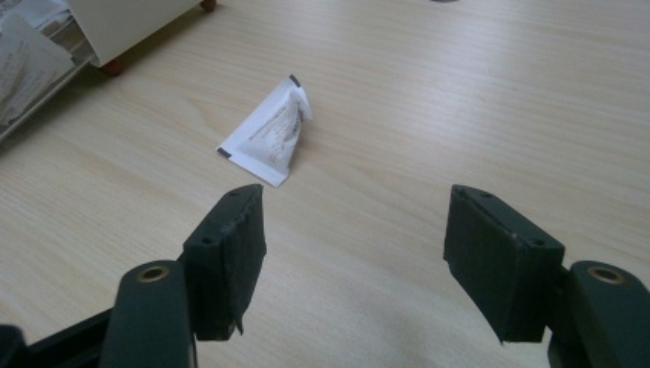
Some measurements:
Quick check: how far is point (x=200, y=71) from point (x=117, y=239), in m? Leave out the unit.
0.152
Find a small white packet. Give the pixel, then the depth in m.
(x=265, y=132), 0.200 m
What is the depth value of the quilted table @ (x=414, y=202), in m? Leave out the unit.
not in this picture
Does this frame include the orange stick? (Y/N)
N
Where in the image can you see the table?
(x=474, y=98)
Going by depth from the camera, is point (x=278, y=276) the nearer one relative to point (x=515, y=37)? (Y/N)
Y
